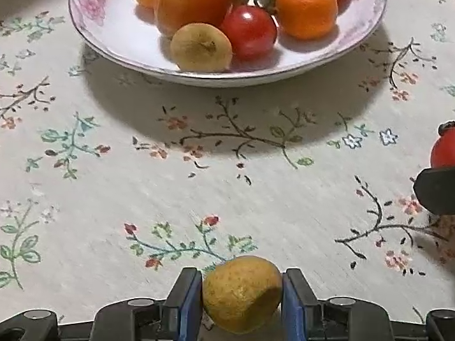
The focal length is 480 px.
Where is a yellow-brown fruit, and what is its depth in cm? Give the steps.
Pixel: (242, 293)
Opposite edges: (242, 256), (242, 334)
Size in pixels = 334 − 256 = 78 px
True size ≈ 2.6 cm
Distance from the camera = focal length × true size / size in pixels = 480 × 2.6 / 78 = 16.0 cm
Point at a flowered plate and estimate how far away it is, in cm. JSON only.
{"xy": [364, 20], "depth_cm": 24.0}
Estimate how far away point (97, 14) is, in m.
0.25
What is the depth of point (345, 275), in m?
0.18
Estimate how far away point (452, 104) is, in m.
0.24
